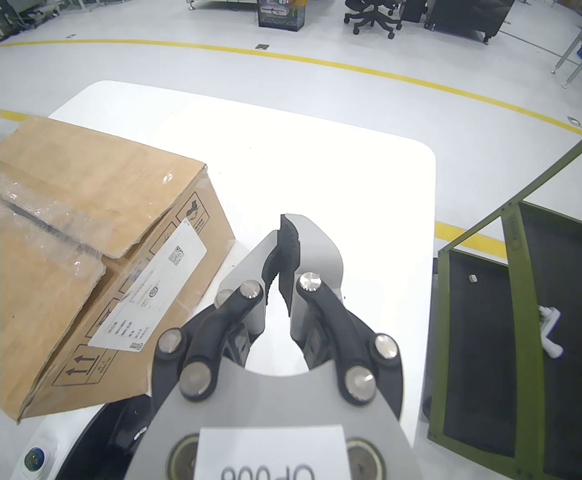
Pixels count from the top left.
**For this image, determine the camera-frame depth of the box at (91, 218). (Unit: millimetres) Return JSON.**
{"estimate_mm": 189}

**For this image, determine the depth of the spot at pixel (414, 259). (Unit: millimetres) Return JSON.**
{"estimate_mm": 332}

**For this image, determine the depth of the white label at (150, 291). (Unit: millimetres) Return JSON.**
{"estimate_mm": 205}

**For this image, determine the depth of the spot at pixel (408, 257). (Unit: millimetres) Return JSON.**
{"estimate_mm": 335}

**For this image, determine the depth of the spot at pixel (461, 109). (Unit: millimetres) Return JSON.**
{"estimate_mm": 1525}

